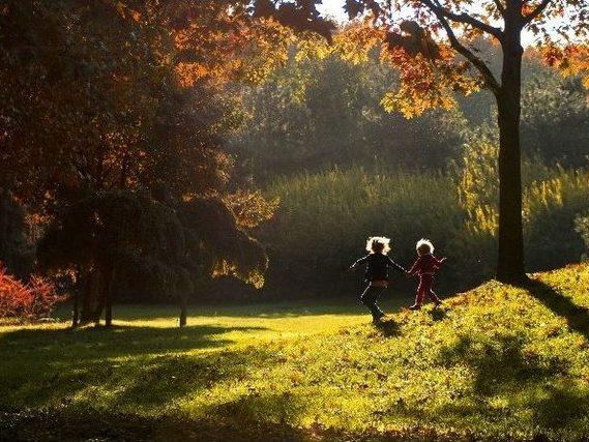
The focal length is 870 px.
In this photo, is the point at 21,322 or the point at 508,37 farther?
the point at 21,322

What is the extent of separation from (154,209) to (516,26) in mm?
12236

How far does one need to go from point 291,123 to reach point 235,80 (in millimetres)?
48514

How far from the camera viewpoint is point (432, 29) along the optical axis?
2108 centimetres

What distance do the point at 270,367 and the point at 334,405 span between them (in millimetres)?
3382

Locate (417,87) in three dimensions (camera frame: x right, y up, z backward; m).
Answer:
(2.99, 3.24, -20.96)

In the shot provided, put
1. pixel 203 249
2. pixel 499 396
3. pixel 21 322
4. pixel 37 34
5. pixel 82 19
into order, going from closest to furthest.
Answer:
pixel 499 396 → pixel 37 34 → pixel 82 19 → pixel 203 249 → pixel 21 322

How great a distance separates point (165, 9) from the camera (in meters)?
16.9

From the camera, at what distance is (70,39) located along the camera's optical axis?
44.8ft

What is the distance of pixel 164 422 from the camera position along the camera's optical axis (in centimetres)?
1077

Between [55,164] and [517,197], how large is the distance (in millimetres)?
9761

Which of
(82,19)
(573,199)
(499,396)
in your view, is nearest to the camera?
(499,396)

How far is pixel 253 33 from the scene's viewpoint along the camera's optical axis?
21.0 m

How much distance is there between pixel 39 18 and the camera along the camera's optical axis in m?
13.3

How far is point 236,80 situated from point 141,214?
17.5 ft

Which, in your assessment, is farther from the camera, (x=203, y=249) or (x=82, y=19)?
(x=203, y=249)

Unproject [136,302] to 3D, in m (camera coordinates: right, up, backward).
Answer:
(-9.44, -4.87, -51.60)

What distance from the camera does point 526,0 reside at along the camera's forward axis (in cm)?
1951

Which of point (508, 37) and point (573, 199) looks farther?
point (573, 199)

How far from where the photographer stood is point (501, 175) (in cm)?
1856

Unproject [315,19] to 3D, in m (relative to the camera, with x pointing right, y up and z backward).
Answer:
(0.22, 2.12, -9.08)

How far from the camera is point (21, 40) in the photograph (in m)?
13.1

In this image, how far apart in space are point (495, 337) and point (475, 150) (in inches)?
1596
